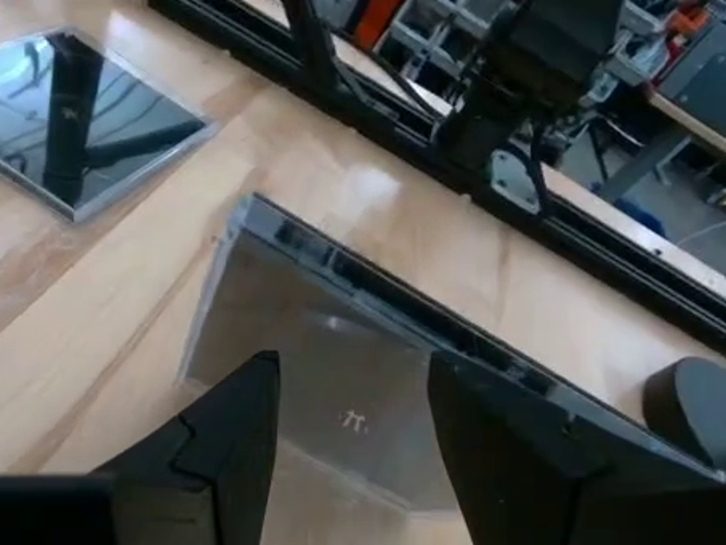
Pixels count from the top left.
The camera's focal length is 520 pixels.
As for pixel [154, 124] and pixel [680, 298], the farther away is pixel [680, 298].
The depth of pixel [452, 306] is 35.8 centimetres.
From the lens, pixel [702, 164] is about 364.6 centimetres away.
Relative to the camera, pixel [672, 339] is deeper than pixel [556, 72] by 9.6 centimetres.
